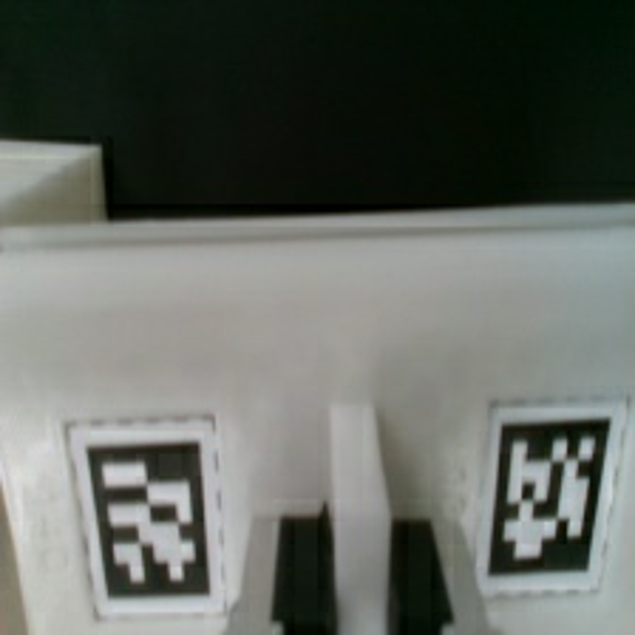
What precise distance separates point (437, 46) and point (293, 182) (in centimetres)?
4.5

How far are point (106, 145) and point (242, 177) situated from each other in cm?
4.0

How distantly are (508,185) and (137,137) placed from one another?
0.108 metres

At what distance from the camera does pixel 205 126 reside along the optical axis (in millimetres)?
129

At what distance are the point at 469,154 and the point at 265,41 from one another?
0.060 metres

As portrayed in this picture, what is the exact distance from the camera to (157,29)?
12.5cm

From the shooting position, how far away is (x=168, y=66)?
0.415 ft

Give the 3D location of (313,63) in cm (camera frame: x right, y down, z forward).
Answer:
(-0.2, -3.9, 12.5)

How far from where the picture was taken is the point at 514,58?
123 millimetres

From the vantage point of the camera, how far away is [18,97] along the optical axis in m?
0.130

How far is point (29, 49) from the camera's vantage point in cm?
12.7

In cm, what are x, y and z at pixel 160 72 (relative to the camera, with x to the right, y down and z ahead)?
(-4.6, -3.8, 12.7)

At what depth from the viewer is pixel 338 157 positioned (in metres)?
0.130

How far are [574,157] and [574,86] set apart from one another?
0.44 inches

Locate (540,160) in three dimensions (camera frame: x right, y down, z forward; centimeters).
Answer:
(6.2, -2.4, 12.8)

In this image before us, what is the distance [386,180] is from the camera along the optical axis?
13.0cm

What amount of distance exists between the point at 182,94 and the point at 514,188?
3.79 inches

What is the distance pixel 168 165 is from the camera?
5.20 inches
